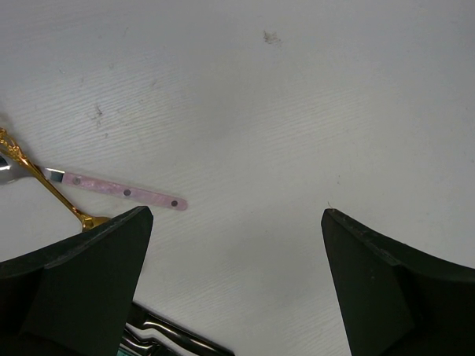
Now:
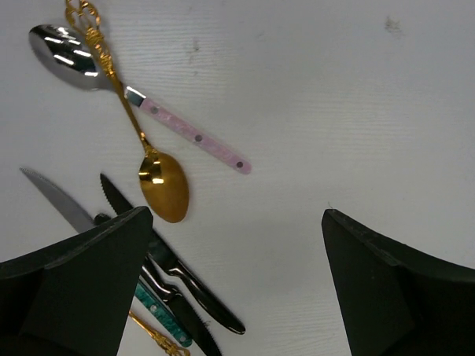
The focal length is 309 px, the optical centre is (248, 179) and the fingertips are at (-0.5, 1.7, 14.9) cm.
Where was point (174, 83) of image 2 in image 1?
[89, 150]
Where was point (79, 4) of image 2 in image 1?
out of view
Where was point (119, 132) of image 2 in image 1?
[50, 211]
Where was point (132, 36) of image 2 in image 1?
[35, 121]
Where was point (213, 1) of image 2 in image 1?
[101, 67]
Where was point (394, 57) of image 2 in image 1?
[282, 63]
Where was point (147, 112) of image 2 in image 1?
[70, 185]
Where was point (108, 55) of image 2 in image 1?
[15, 146]
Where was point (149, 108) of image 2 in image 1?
[71, 181]
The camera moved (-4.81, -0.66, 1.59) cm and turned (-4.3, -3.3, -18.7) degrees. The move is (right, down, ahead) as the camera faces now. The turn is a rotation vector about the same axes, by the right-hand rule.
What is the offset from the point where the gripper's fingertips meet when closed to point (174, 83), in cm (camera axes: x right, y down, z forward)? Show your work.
Match in image 1: (89, 150)
Lens distortion: small
Corrected for the turn = (89, 150) rotated by (4.3, 3.3, 18.7) degrees = (129, 82)
Parallax in x = 129 - 174 = -45 px
Pixels from centre = 129 - 248 = -119 px
Depth = (focal length · move right - pixels from centre · move ahead) / parallax = (309 · (-4.81) - (-119) · 1.59) / (-45) = (-1486.29 - (-189.21)) / (-45) = -1297.08 / (-45) = 28.8 cm
Right of the camera = (x - centre x) · depth / focal length = (174 - 248) · 28.8 / 309 = -6.9 cm
Down from the camera = (y - centre y) · depth / focal length = (83 - 179) · 28.8 / 309 = -8.9 cm
From the fingertips = (right, down, depth) - fingertips = (-6.9, -8.9, 28.8) - (-0.5, 1.7, 14.9) = (-6.4, -10.6, 13.9) cm
Would the fingertips close on that exact spot? no
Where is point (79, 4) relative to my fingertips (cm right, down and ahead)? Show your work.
Match in image 1: out of view, so can't triangulate
Depth by eye ≈ 25.4 cm
Right of the camera ≈ -14.1 cm
Down from the camera ≈ -14.6 cm
From the fingertips = (right, down, depth) - fingertips = (-14.1, -14.6, 25.4) - (-0.5, 1.7, 14.9) = (-13.6, -16.3, 10.5) cm
Would the fingertips close on that exact spot? no
